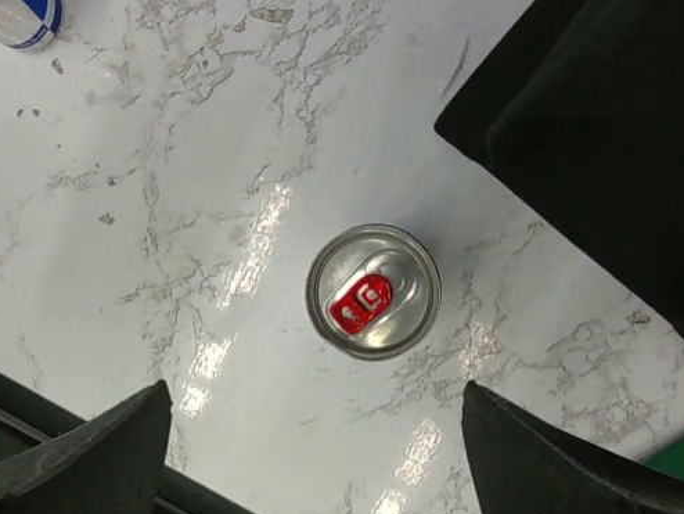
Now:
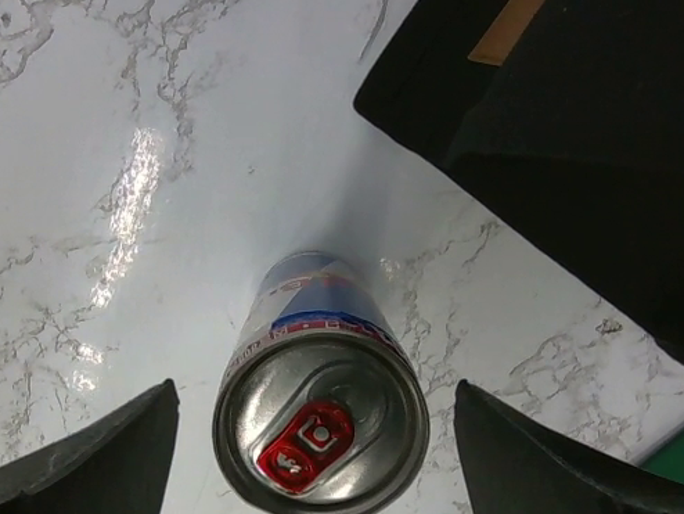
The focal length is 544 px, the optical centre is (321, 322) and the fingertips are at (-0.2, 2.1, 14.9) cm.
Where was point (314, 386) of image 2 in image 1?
[372, 263]
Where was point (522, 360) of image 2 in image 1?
[559, 339]
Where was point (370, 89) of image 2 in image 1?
[446, 117]
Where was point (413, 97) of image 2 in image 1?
[478, 123]
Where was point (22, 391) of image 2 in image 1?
[171, 321]
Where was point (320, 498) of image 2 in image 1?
[366, 343]
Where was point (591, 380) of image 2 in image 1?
[621, 364]
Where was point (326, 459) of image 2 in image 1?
[372, 313]
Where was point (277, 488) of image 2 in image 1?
[339, 331]
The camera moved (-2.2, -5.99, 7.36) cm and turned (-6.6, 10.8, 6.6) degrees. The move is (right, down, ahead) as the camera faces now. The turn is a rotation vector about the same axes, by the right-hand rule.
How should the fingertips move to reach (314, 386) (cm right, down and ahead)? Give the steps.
In image 1: (372, 263)
Lens distortion: small
With the camera's turn undone = (372, 263) rotated by (6.6, -10.8, -6.6) degrees = (258, 199)
Shift in y = 199 - 386 = -187 px
Pixels from centre = 199 - 322 = -123 px
Depth = (focal length * move down - pixels from centre * move ahead) / shift = (544 * (-5.99) - (-123) * 7.36) / (-187) = (-3258.56 - (-905.28)) / (-187) = -2353.28 / (-187) = 12.6 cm
Right of the camera = (x - centre x) * depth / focal length = (314 - 321) * 12.6 / 544 = -0.2 cm
Down from the camera = (y - centre y) * depth / focal length = (386 - 322) * 12.6 / 544 = 1.5 cm
Offset = (right, down, depth) - fingertips = (-0.2, 1.5, 12.6) - (-0.2, 2.1, 14.9) = (0.0, -0.6, -2.3) cm
Would closing now pinch that exact spot? no
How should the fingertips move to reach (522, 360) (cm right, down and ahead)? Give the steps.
In image 1: (559, 339)
Lens distortion: small
With the camera's turn undone = (559, 339) rotated by (6.6, -10.8, -6.6) degrees = (443, 257)
Shift in y = 257 - 360 = -103 px
Pixels from centre = 257 - 322 = -65 px
Depth = (focal length * move down - pixels from centre * move ahead) / shift = (544 * (-5.99) - (-65) * 7.36) / (-103) = (-3258.56 - (-478.4)) / (-103) = -2780.16 / (-103) = 27.0 cm
Right of the camera = (x - centre x) * depth / focal length = (522 - 321) * 27.0 / 544 = 10.0 cm
Down from the camera = (y - centre y) * depth / focal length = (360 - 322) * 27.0 / 544 = 1.9 cm
Offset = (right, down, depth) - fingertips = (10.0, 1.9, 27.0) - (-0.2, 2.1, 14.9) = (10.2, -0.2, 12.1) cm
Would closing now pinch that exact spot? no
